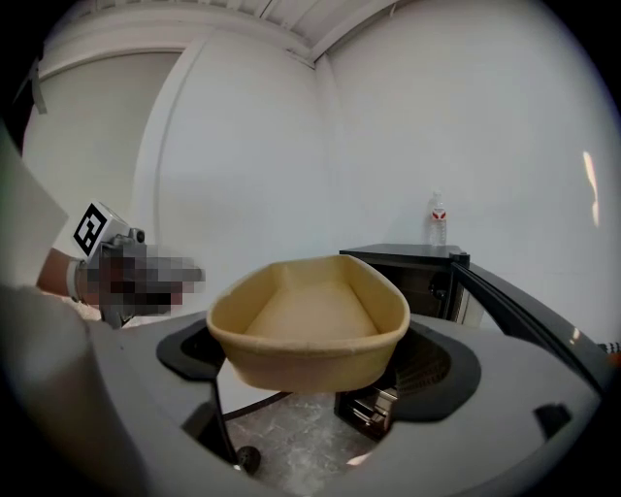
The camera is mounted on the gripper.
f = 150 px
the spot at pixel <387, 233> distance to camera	720 mm
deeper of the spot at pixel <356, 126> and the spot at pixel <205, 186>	The spot at pixel <356, 126>
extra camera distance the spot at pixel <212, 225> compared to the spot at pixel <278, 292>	372 mm
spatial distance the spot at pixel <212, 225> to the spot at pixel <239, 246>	147 mm
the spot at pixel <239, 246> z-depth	622 mm
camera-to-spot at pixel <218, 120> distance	514 mm
